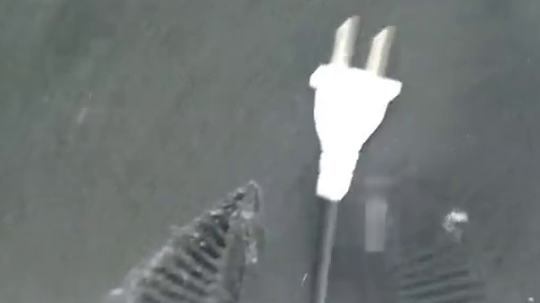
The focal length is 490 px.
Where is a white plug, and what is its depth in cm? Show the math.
Pixel: (352, 99)
Edge pixels: (314, 90), (379, 124)
Size in pixels = sqrt((379 - 314)**2 + (124 - 90)**2) = 73 px
Real size ~ 2.5 cm
Distance from the camera = focal length * real size / size in pixels = 490 * 2.5 / 73 = 16.8 cm
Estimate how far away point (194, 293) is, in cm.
9.0
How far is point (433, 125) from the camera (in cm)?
16.6
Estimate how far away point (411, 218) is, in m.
0.171
